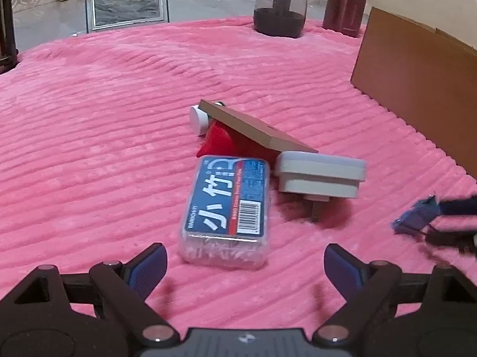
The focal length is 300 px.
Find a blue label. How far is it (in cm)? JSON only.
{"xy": [228, 198], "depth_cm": 19.4}
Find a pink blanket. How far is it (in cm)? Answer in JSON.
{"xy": [65, 162], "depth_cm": 24.5}
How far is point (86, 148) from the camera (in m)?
0.26
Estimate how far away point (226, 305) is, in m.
0.16
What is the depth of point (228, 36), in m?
0.56
